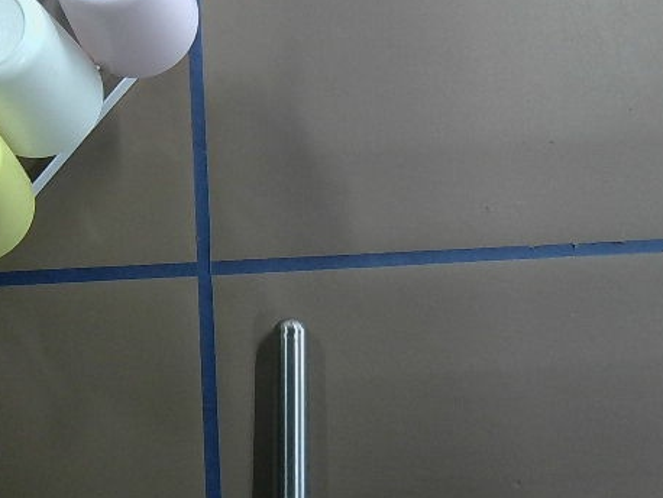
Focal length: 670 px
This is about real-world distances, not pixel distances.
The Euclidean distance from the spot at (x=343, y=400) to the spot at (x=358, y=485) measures 0.057 metres.
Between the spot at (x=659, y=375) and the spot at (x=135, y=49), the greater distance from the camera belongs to the spot at (x=659, y=375).
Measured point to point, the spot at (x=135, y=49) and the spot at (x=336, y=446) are 0.281 metres apart.
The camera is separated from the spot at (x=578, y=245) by 0.497 metres.
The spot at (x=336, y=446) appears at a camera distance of 0.453 metres.
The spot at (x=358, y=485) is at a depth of 0.450 metres.
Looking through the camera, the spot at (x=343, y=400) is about 0.459 metres away.
